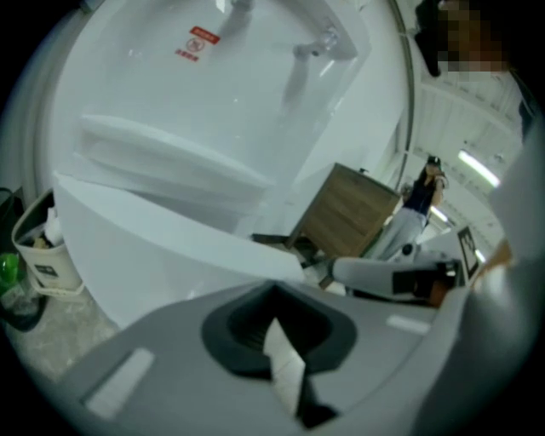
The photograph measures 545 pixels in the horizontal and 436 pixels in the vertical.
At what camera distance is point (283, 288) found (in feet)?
0.30

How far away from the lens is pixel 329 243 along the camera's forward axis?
0.78m

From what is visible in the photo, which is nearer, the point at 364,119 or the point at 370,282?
the point at 370,282

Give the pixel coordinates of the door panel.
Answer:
(169, 229)

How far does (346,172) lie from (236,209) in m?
0.83

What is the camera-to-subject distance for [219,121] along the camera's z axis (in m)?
0.12

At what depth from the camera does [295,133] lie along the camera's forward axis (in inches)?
6.70

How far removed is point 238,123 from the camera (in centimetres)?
13.5

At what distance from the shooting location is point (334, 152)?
72.9 centimetres

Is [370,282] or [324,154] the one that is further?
[324,154]

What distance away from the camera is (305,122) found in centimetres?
16.4

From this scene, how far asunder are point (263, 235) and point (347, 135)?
872 millimetres

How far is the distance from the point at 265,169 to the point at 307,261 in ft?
3.10

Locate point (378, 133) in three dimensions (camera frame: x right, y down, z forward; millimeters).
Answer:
(1003, -808, 883)

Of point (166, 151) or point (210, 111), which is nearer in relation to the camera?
point (166, 151)

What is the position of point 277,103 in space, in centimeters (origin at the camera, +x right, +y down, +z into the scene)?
(0.6, -15.6, 14.0)

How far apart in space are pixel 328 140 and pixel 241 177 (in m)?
0.76

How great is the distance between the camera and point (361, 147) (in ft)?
2.84
